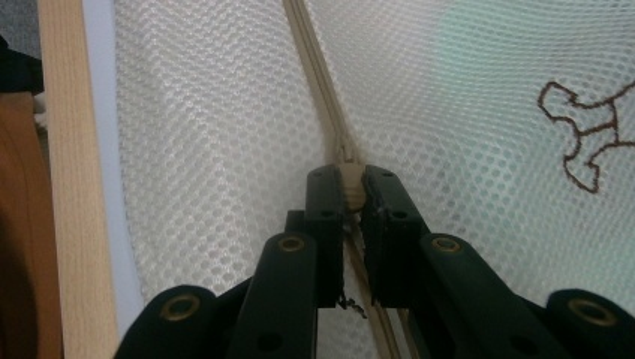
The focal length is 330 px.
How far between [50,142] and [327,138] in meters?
0.13

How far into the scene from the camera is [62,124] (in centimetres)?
14.6

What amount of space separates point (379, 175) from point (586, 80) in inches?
4.23

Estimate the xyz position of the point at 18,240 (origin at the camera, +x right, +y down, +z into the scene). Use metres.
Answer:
(-0.159, 0.032, 0.173)

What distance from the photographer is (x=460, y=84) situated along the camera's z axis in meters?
0.14

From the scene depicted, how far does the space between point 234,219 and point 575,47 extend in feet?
0.53

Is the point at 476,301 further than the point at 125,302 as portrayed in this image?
No

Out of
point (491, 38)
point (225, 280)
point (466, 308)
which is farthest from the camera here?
point (491, 38)

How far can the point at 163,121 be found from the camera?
130 millimetres

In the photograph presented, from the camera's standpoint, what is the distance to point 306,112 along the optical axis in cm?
12.6

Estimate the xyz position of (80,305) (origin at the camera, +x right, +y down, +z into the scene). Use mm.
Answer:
(-94, 50, 128)

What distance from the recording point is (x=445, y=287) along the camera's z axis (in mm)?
58

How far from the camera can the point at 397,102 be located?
139 millimetres

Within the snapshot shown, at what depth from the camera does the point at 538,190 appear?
12.5 cm

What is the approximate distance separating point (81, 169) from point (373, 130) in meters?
0.13

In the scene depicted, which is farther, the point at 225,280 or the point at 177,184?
the point at 177,184

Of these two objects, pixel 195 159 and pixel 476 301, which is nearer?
pixel 476 301

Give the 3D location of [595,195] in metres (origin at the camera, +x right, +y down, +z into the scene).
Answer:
(0.110, 0.006, 0.127)

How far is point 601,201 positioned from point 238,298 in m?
0.14

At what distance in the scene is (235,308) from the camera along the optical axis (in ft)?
0.21

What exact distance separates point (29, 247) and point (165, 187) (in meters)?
0.11

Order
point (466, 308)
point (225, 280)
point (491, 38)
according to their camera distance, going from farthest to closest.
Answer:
point (491, 38)
point (225, 280)
point (466, 308)

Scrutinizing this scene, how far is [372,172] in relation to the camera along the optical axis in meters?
0.10
